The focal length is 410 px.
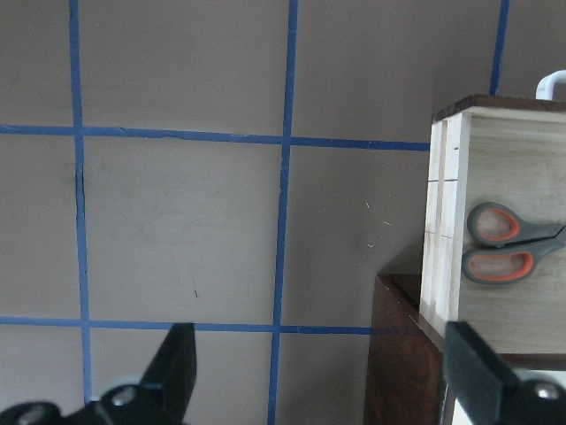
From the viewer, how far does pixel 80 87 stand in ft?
1.540

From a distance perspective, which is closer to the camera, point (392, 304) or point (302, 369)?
point (392, 304)

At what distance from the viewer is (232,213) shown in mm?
495

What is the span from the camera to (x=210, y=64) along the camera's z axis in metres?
0.471

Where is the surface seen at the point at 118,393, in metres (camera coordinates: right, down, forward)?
(-0.042, 0.045, 0.101)

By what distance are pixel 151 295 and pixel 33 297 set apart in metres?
0.144

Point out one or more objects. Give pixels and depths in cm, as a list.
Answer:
- dark-brown cabinet [403,353]: 41.8 cm

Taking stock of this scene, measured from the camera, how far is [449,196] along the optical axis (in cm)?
36.5

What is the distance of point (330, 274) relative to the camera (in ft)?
1.674

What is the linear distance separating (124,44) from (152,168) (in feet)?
0.469

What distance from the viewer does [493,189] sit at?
0.387 metres

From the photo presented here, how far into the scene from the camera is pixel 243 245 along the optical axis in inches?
19.73

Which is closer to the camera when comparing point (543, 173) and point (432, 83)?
point (543, 173)

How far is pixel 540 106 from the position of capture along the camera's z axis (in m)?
0.350

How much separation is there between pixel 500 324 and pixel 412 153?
0.213 m

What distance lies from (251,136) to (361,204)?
0.155 metres

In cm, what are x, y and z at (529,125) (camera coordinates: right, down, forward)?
(22.6, -8.0, 38.1)
